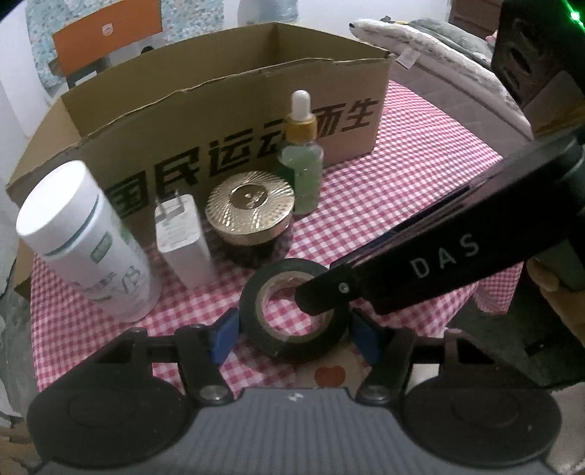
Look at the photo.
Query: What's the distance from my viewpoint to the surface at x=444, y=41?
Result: around 49.9 cm
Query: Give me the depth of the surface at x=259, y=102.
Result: around 16.1 cm
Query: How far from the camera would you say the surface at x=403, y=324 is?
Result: around 16.2 cm
